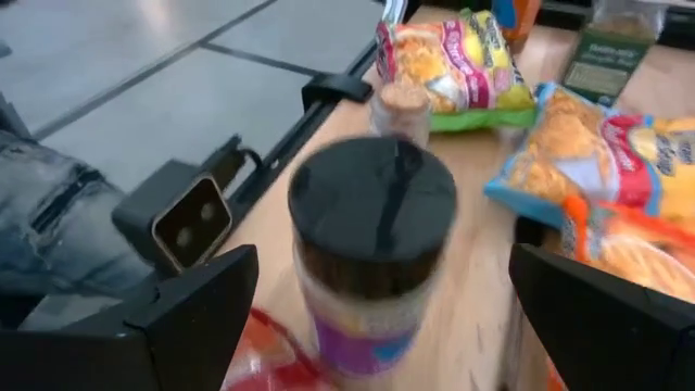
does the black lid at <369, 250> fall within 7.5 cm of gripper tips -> Yes
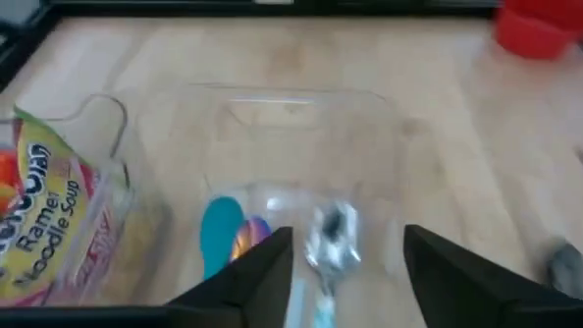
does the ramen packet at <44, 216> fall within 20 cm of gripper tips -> Yes
